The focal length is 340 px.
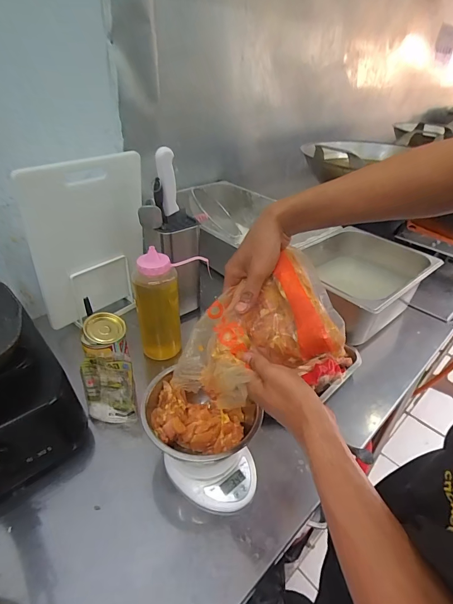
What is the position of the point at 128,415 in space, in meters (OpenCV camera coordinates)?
(-0.165, 0.191, 0.571)

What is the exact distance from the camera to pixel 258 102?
4.380ft

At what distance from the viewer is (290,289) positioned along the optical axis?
16.70 inches

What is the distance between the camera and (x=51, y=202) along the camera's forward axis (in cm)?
64.4

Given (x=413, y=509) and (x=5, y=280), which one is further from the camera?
(x=5, y=280)

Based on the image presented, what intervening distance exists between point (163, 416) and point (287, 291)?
0.264 m

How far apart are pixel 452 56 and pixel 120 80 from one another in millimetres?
2350

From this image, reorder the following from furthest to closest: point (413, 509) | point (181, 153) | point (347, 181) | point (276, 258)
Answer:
point (181, 153) > point (276, 258) > point (347, 181) > point (413, 509)

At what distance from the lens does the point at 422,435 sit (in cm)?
152.8

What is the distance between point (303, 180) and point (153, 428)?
141.7 cm

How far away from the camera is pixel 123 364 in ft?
1.799

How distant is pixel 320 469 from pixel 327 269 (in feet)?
2.298

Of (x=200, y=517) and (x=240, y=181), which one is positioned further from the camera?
(x=240, y=181)

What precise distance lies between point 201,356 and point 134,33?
2.575 ft

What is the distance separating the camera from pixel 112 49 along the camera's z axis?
29.99 inches

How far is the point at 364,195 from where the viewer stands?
40.4 centimetres

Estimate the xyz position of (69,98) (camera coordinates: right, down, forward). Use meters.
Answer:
(-0.360, -0.467, 0.776)

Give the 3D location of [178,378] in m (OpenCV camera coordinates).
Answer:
(-0.067, 0.107, 0.474)

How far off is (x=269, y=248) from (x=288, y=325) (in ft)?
0.335

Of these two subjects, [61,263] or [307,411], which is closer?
[307,411]

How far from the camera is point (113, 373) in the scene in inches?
21.90

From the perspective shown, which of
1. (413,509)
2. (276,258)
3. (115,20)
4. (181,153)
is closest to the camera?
(413,509)

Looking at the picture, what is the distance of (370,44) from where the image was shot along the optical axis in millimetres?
1560
